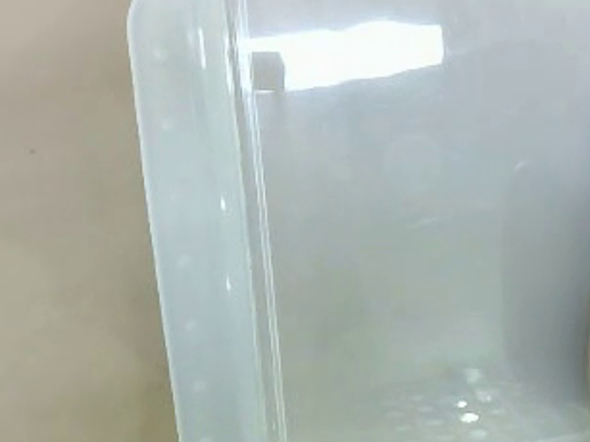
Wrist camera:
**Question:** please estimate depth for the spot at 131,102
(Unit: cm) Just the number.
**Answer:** 18.9

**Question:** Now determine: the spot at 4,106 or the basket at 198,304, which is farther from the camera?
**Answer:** spot at 4,106

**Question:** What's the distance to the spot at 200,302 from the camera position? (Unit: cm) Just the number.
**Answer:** 10.1

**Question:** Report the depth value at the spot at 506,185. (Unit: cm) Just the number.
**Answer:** 19.5

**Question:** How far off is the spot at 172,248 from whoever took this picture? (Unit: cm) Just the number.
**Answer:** 9.9

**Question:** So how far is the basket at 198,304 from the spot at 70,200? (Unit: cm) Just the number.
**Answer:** 10.6

